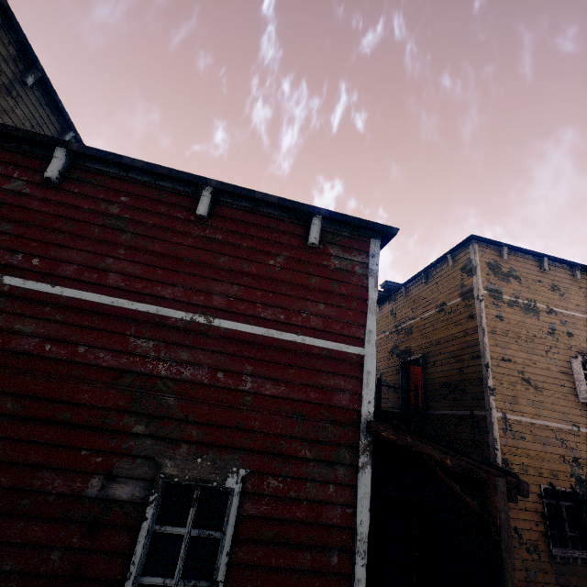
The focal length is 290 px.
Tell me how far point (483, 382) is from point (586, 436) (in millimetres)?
3494

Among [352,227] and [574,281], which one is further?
[574,281]

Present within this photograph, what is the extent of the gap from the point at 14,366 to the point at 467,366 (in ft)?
37.2

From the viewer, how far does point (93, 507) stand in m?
3.05

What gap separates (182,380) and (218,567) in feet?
6.48

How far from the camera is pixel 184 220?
4461 mm

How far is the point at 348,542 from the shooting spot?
340cm

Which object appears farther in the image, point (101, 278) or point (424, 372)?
point (424, 372)

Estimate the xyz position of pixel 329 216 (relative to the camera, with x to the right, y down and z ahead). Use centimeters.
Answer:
(59, -124, 476)

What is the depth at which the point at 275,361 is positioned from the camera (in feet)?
13.0

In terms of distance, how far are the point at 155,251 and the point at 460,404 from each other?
10.4m

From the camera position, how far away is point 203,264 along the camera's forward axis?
4.27m

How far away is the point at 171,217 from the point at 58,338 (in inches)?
85.0

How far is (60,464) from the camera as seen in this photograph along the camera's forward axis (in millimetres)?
3117

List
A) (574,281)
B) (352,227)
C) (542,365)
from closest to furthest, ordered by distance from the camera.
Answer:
(352,227) < (542,365) < (574,281)

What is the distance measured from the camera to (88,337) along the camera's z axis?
11.9 feet

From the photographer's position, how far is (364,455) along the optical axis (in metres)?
3.76

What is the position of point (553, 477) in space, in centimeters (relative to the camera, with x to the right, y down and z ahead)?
(739, 523, 834)

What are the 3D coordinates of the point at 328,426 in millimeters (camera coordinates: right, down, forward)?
(458, 1719, 3807)

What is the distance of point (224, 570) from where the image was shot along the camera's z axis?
3.05 metres

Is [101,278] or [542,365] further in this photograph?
[542,365]

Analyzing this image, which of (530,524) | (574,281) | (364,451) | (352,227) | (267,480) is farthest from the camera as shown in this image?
(574,281)

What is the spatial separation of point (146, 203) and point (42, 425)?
122 inches
